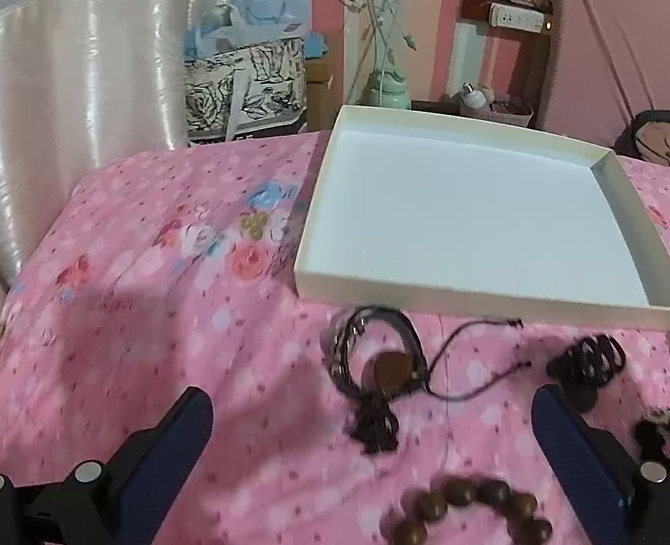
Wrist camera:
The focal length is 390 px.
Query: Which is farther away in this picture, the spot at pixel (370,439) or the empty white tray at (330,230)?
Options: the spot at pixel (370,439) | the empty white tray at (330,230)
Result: the empty white tray at (330,230)
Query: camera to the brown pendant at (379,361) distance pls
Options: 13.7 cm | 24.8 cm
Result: 24.8 cm
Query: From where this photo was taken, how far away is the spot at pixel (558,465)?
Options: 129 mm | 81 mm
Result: 81 mm
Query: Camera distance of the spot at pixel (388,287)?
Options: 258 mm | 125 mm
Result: 258 mm
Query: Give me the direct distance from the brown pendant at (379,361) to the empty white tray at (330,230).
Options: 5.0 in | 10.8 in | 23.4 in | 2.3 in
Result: 5.0 in
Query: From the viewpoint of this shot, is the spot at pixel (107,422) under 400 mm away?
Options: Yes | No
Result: Yes
